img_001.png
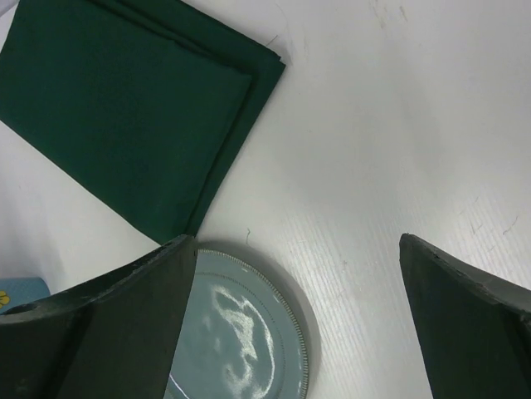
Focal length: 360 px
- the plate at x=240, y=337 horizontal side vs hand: Left
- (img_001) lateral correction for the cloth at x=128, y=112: 0.190 m left
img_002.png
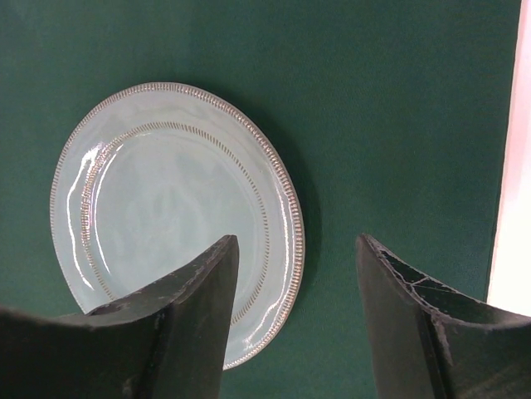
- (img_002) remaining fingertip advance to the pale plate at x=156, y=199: 0.097 m
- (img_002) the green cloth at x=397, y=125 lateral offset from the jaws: 0.064 m right
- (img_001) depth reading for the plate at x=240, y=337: 0.380 m
